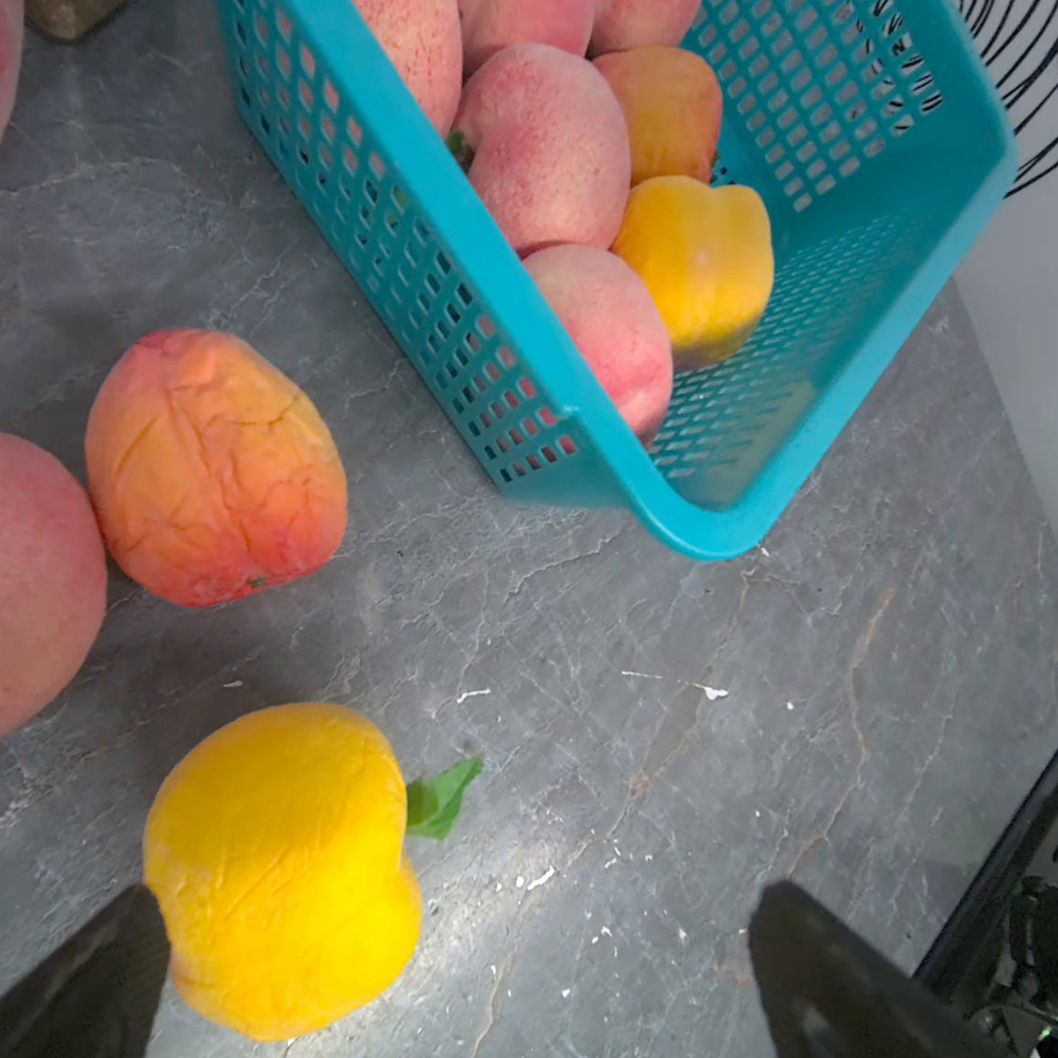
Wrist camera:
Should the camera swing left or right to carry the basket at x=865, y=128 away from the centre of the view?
left
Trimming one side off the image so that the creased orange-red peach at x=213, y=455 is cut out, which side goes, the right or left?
left
